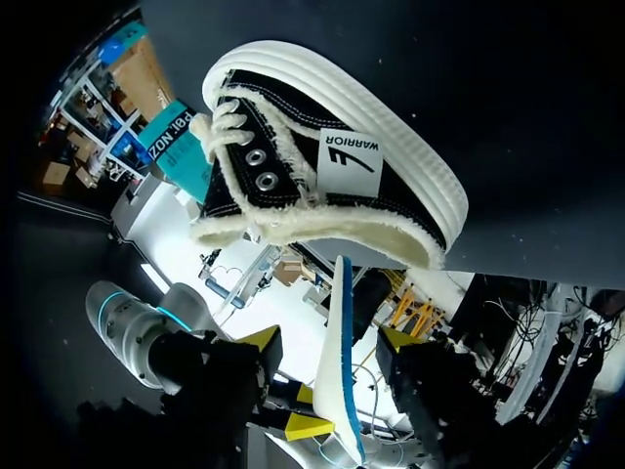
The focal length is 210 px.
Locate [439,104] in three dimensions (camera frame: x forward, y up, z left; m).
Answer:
(0.077, 0.077, -0.061)

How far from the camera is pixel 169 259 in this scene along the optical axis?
2585 mm

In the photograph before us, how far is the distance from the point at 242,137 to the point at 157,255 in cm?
362.5

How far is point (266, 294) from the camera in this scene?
2963 mm

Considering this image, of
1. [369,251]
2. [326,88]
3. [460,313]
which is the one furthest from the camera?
[460,313]

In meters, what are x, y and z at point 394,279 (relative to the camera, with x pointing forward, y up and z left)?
(2.434, -0.387, -0.853)

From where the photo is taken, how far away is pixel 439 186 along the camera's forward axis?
0.348ft

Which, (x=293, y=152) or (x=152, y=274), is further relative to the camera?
(x=152, y=274)

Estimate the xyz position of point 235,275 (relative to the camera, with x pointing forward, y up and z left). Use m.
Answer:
(2.559, -0.353, 1.199)

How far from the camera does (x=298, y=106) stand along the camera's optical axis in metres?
0.097

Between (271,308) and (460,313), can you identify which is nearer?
(460,313)

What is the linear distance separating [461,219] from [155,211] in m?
3.759

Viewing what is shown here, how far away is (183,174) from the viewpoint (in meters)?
0.343

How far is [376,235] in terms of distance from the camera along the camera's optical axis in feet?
0.496

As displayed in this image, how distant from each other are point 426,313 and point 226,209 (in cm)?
344.3

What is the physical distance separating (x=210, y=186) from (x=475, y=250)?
0.212m

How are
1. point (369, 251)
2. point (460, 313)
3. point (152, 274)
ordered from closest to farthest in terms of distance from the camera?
point (369, 251)
point (460, 313)
point (152, 274)

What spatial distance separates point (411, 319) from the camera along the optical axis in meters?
3.114

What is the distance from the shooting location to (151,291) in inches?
99.58

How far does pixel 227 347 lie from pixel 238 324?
3326 mm

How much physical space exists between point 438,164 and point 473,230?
66 millimetres

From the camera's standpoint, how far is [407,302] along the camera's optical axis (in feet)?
10.268
